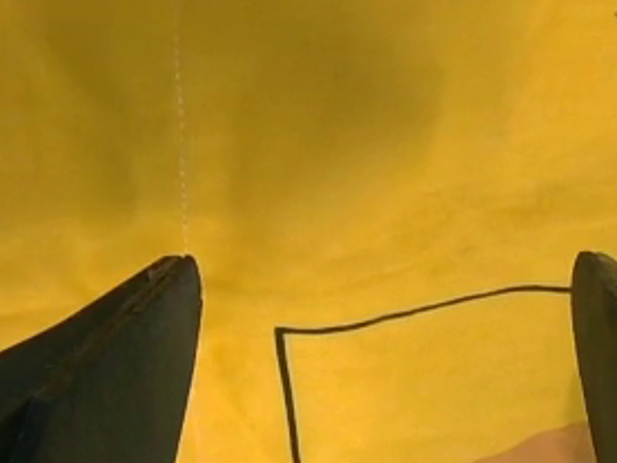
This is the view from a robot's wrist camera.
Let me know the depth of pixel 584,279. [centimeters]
13.7 centimetres
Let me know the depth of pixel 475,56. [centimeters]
15.8 centimetres
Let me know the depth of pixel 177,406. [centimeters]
13.9 centimetres
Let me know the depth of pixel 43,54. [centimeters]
13.5 centimetres
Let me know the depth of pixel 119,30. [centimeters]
13.6 centimetres
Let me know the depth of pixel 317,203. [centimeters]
17.0 centimetres
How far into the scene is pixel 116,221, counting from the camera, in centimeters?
15.9 centimetres
